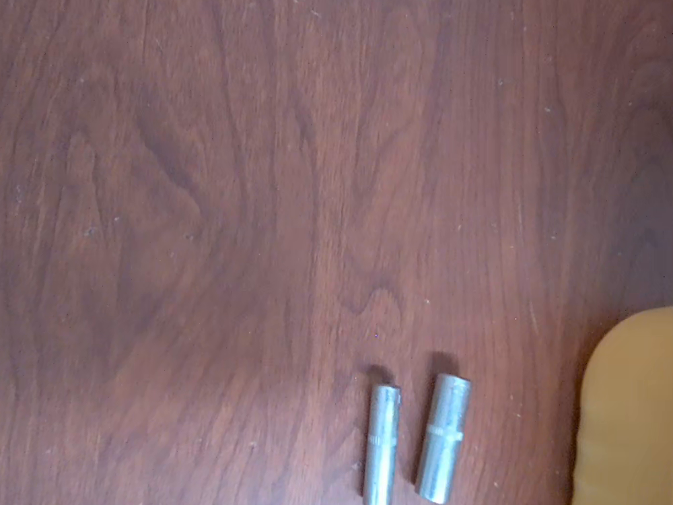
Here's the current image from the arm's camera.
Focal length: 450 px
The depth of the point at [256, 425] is 17.2 centimetres.
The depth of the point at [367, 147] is 19.8 centimetres.
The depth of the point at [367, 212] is 19.4 centimetres.
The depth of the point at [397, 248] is 19.5 centimetres.
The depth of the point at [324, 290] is 18.5 centimetres.
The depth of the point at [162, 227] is 17.6 centimetres.
